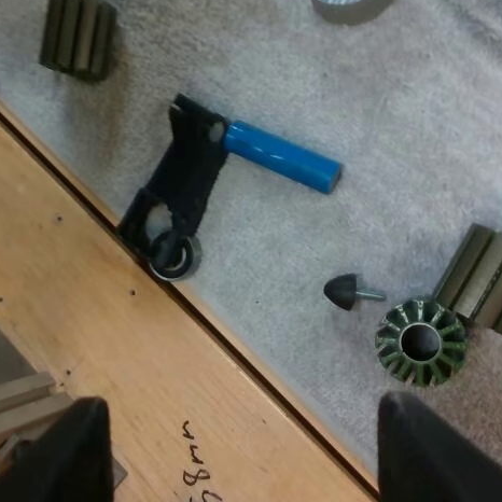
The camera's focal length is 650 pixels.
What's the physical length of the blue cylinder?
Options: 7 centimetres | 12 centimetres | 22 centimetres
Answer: 7 centimetres
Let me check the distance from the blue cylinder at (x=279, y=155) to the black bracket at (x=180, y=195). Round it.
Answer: 6 centimetres.
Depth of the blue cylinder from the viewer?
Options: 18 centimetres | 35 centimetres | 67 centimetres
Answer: 35 centimetres
